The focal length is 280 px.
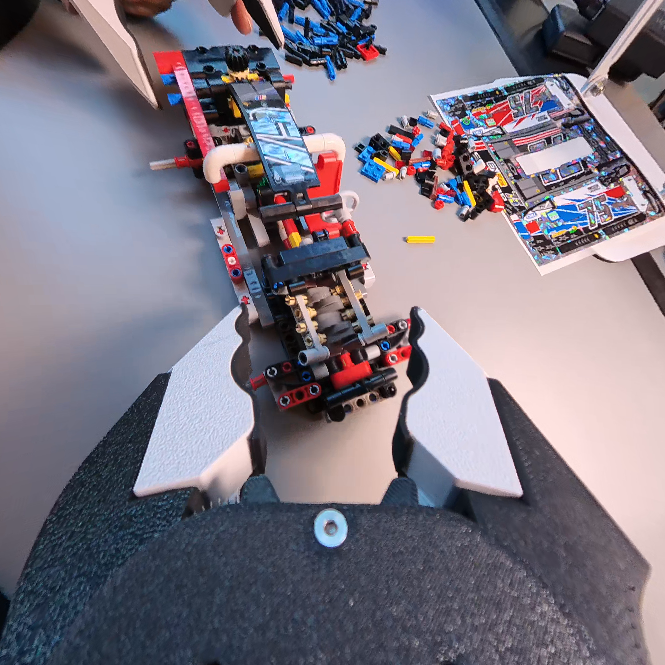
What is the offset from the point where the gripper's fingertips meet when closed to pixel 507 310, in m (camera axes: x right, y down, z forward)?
(0.137, -0.003, 0.065)

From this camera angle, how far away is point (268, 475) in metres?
0.154

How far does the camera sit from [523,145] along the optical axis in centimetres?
27.3

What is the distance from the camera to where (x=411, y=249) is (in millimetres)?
217

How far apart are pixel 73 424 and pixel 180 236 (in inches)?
4.84

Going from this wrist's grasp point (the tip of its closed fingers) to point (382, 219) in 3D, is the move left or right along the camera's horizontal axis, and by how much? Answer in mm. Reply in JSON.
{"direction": "right", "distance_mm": 40}

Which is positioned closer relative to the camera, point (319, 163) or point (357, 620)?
point (357, 620)

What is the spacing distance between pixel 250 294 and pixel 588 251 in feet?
0.961

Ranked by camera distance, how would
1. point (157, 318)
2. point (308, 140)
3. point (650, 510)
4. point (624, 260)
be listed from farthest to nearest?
1. point (624, 260)
2. point (650, 510)
3. point (157, 318)
4. point (308, 140)

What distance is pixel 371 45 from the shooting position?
271 millimetres

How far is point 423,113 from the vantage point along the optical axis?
0.873 feet

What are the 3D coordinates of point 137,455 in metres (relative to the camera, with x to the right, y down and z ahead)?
(-0.046, 0.029, 0.065)

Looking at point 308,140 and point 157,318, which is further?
point 157,318

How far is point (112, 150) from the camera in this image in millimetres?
194

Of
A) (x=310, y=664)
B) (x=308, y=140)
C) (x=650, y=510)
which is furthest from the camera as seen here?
(x=650, y=510)

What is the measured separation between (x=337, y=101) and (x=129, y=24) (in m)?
0.179

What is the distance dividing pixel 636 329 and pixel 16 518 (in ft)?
1.400

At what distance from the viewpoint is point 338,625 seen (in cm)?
3.9

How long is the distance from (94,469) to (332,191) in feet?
0.560

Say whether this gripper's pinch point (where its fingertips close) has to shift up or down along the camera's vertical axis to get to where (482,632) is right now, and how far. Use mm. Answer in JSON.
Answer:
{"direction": "down", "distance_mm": 56}

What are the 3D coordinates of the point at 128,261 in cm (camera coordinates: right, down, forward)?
(-12.7, -4.4, 17.4)

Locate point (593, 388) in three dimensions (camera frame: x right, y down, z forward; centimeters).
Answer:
(19.7, 4.2, 21.1)

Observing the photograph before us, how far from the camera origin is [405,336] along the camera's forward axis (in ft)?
0.587

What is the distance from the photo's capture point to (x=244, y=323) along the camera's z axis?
11.7cm

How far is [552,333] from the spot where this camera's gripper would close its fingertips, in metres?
0.185

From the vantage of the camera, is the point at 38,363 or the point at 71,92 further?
the point at 71,92

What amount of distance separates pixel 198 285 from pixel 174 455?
5.35 inches
